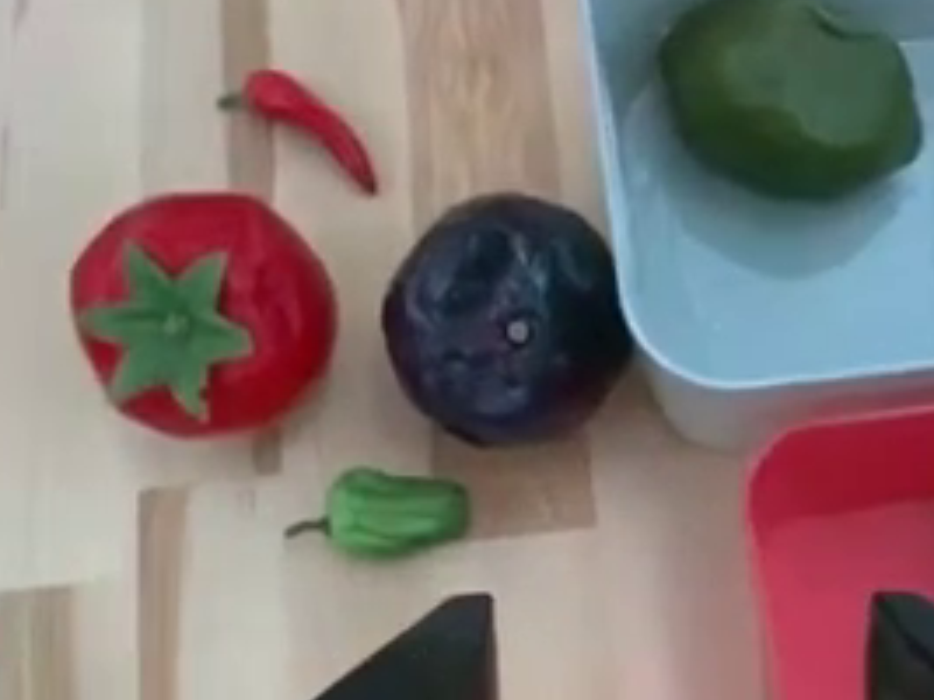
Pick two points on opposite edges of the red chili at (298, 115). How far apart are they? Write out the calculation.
True size: about 4.9 cm
Edge pixels: (241, 81), (370, 158)
Size in the image = sqrt((370 - 241)^2 + (158 - 81)^2) = 150 px
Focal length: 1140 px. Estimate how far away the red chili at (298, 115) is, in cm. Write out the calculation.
Depth = focal length * true size / size in the image = 1140 * 4.9 / 150 = 37.2 cm
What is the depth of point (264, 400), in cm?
29.8
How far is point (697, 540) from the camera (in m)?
0.321
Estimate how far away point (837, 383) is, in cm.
24.8
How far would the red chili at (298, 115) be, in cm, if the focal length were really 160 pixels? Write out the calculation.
Depth = focal length * true size / size in the image = 160 * 4.9 / 150 = 5.2 cm
